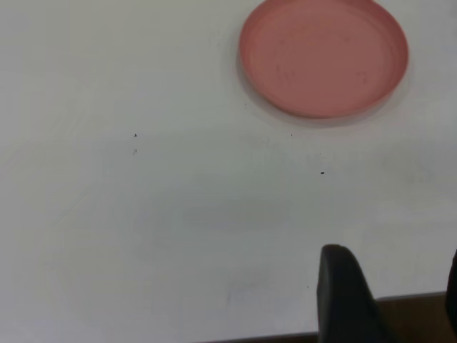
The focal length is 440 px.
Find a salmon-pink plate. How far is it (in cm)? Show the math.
Position in the image: (323, 58)
Opposite edges: (240, 59), (408, 59)
Size in the image = 408 - 240 = 168 px
Actual size ≈ 19.8 cm
Depth = focal length · actual size / size in the image = 440 · 19.8 / 168 = 51.9 cm
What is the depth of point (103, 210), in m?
0.459
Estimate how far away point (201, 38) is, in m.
0.558
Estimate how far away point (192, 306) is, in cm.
41.4
